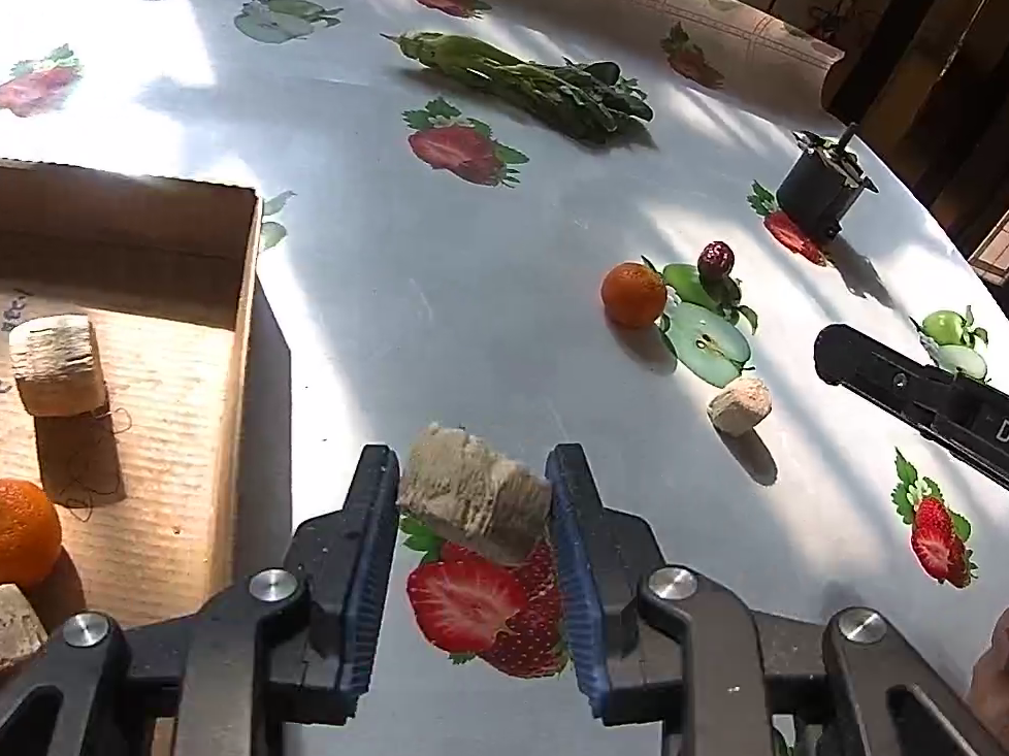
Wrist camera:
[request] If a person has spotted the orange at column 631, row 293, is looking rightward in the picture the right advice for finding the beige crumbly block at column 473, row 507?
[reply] No.
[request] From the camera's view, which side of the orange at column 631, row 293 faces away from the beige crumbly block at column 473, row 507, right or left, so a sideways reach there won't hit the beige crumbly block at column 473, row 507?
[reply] Right.
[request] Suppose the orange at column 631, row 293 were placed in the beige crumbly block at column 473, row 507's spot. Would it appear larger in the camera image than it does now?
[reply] Yes.
